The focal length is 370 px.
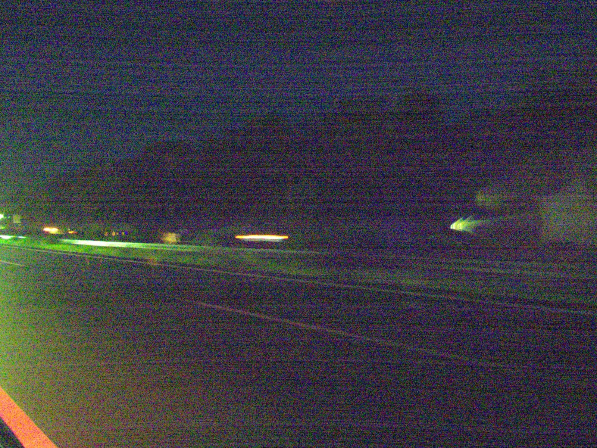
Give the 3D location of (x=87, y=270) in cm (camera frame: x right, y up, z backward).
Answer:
(-792, -169, -1349)

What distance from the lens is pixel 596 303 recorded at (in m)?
7.79

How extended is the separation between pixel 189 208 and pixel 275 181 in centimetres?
1729

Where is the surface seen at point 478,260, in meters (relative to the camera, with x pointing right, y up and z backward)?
(4.56, -0.90, -9.75)

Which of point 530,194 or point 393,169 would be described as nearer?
point 530,194

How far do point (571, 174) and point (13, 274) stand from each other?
34130 millimetres

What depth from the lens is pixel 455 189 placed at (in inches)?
1302

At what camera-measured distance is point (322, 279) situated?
36.1 ft

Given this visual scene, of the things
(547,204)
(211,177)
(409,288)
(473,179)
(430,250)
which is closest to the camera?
(409,288)

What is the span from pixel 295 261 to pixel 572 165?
24301mm

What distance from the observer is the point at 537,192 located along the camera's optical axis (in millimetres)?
29253

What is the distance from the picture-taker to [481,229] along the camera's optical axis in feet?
97.8

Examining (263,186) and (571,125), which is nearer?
(571,125)

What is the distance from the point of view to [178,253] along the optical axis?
17.7 meters

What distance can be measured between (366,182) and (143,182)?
166 ft

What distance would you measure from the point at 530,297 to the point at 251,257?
8.84 meters

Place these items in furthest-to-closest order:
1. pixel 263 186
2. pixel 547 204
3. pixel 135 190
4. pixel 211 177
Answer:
pixel 135 190
pixel 211 177
pixel 263 186
pixel 547 204

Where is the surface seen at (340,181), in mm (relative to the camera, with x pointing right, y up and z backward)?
(4525, 4582, -41373)

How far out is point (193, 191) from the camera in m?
55.6

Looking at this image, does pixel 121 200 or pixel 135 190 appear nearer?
pixel 135 190

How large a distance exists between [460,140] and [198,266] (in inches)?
1113

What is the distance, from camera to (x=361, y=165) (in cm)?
3849

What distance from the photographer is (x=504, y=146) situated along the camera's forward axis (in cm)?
3059
